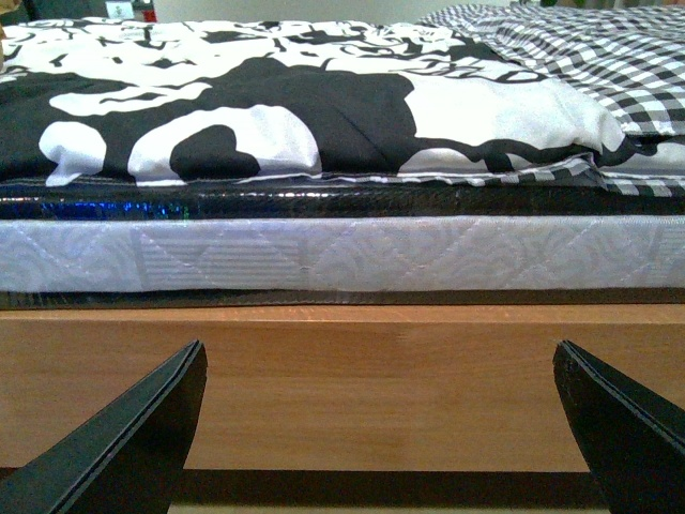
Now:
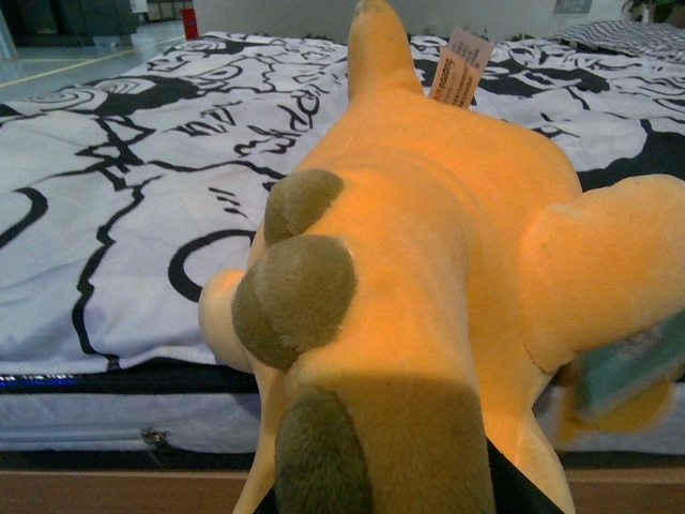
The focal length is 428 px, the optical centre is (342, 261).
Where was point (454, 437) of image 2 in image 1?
on the gripper
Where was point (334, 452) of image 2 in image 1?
on the gripper
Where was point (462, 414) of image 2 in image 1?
on the gripper
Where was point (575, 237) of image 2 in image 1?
out of view
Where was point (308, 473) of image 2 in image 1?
on the gripper
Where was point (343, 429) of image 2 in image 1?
on the gripper
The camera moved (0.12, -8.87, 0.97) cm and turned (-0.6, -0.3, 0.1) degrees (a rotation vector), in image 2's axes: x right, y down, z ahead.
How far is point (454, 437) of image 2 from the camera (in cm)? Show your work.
Same point in image 1: it moves with the camera, so can't triangulate
Depth ≈ 6.2 cm
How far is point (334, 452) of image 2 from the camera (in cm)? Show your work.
Same point in image 1: it moves with the camera, so can't triangulate
Depth ≈ 5.8 cm
